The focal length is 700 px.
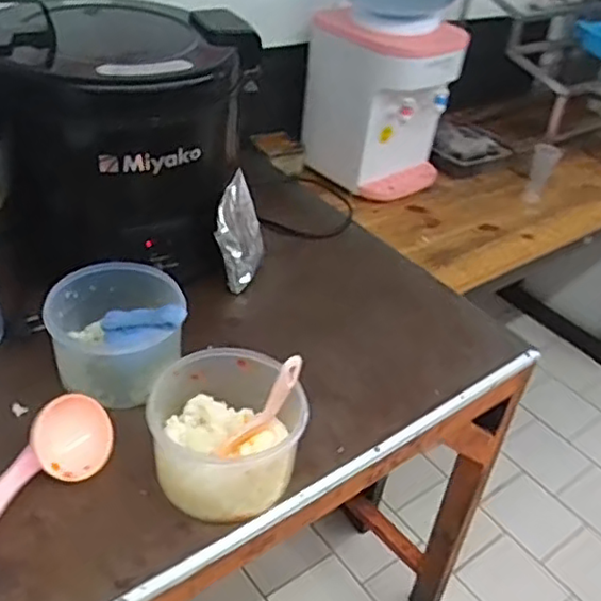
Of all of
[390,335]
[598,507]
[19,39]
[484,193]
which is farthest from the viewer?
[598,507]

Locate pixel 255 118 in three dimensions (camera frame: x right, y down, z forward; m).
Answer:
(-0.106, -0.431, 1.651)

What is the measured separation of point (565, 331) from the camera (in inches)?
92.86

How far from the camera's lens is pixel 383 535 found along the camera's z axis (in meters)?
1.578

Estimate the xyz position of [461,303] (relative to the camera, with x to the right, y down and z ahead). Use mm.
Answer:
(262, 5, 1140)

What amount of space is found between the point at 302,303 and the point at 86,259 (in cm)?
34.9

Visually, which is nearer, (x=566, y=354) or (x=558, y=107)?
(x=558, y=107)

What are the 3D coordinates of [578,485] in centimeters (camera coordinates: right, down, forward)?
(74.9, 49.9, 189.1)

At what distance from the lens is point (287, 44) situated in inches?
60.98

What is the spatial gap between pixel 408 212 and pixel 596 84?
34.07 inches

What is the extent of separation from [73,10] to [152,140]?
0.803 feet

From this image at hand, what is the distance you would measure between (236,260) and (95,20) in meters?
0.425

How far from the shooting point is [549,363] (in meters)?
2.273

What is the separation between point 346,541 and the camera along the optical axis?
1702 mm

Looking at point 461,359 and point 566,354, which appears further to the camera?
point 566,354

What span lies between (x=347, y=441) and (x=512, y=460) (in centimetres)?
110.2

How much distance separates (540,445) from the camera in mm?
1955

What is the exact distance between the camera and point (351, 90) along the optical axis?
1.478 metres

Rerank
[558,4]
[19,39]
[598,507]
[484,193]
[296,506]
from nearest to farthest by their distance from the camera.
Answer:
[296,506] < [19,39] < [484,193] < [598,507] < [558,4]

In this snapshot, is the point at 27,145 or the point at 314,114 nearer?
the point at 27,145

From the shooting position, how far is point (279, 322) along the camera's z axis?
43.42 inches

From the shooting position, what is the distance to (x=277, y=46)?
1550mm

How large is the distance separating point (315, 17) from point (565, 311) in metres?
1.354
